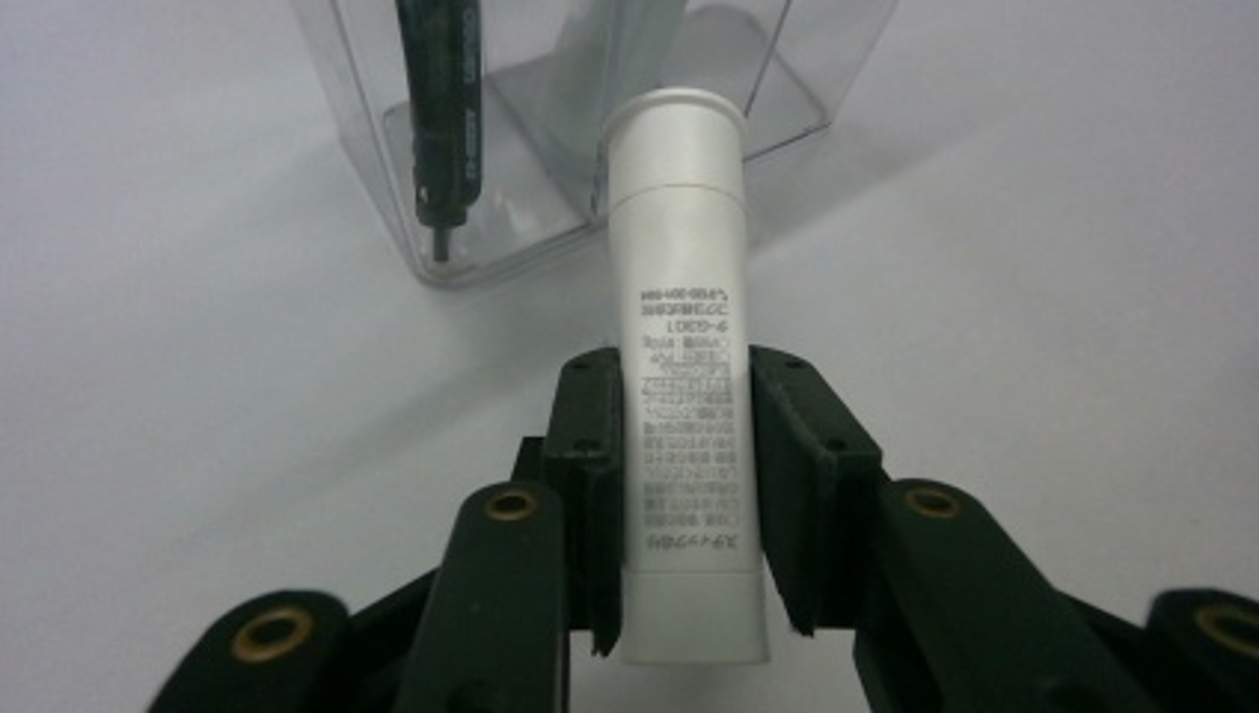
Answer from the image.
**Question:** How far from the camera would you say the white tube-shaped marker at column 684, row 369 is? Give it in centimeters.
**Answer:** Around 8.0 cm.

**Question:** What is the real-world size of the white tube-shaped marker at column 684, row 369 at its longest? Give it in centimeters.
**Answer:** Somewhere around 7.4 cm.

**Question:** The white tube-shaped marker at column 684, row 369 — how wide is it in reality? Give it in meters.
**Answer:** Maybe 0.016 m.

